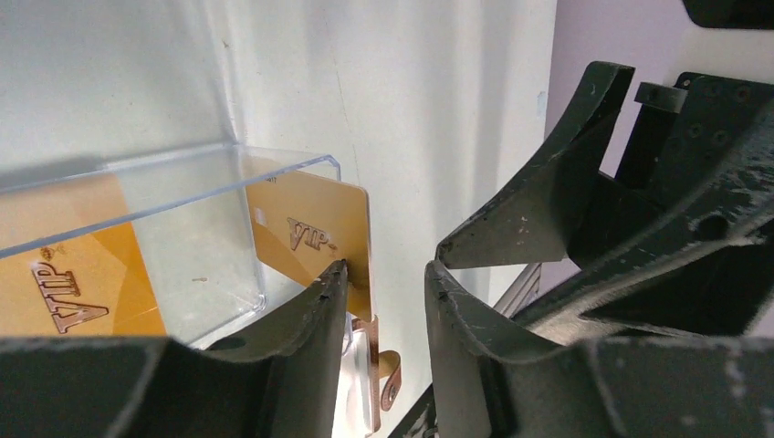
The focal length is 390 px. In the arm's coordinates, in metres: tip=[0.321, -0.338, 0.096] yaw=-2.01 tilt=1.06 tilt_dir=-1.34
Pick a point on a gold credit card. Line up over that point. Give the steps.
Gold credit card: pixel (308, 207)
Where the gripper would land: (292, 242)
Gap right in the image ≈ -0.005 m, after correcting for the viewing angle (in raw pixels, the point is right of the landing spot)
Gap up in the image ≈ 0.021 m
Image right, in the arm's axes = (cos(yaw), sin(yaw)) = (cos(-2.01), sin(-2.01)) = (-0.425, -0.905)
Image up, in the arm's axes = (-sin(yaw), cos(yaw)) = (0.905, -0.425)
Move = gap right * image right + gap up * image up = -0.005 * (-0.425, -0.905) + 0.021 * (0.905, -0.425) = (0.021, -0.004) m
Goal = tip + move = (0.321, -0.338) + (0.021, -0.004) = (0.342, -0.342) m
Distance to move = sqrt(0.021^2 + (-0.004)^2) = 0.021 m
Lined up before the move (within 0.02 m)? 0.021 >= 0.02, so no
